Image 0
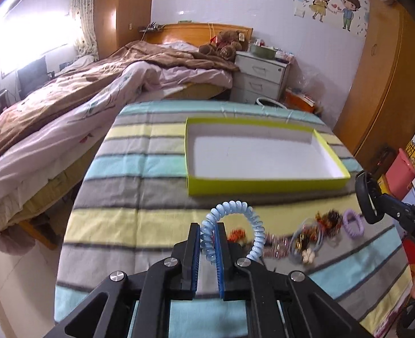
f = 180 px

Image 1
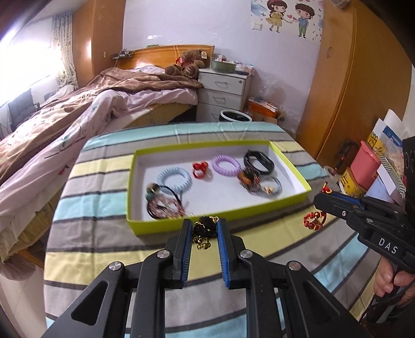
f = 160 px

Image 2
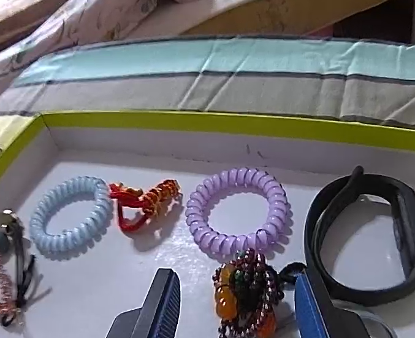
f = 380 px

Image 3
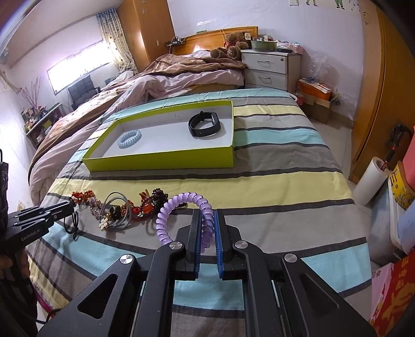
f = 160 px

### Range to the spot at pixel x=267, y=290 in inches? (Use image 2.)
5 in

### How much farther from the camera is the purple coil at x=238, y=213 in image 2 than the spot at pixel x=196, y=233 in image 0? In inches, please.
3 in

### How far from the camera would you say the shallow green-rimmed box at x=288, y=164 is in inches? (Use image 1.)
11 in

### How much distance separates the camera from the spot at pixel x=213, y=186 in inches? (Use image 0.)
8 in

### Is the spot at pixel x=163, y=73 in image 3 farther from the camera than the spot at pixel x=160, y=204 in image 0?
yes

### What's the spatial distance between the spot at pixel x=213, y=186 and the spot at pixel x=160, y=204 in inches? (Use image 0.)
3 in

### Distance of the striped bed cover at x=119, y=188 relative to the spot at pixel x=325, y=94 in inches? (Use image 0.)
71 in

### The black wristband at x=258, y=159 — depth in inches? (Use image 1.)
13 in

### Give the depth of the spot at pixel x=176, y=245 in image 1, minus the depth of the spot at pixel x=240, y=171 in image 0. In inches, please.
-7 in

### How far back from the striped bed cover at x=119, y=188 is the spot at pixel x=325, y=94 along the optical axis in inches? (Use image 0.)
43 in

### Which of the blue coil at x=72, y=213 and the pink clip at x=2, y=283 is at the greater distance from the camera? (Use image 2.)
the blue coil

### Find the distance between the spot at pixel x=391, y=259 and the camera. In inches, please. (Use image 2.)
6 in

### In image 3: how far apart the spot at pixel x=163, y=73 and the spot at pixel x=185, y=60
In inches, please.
20 in

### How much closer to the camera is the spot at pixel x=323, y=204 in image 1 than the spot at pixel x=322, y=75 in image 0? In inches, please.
42 in

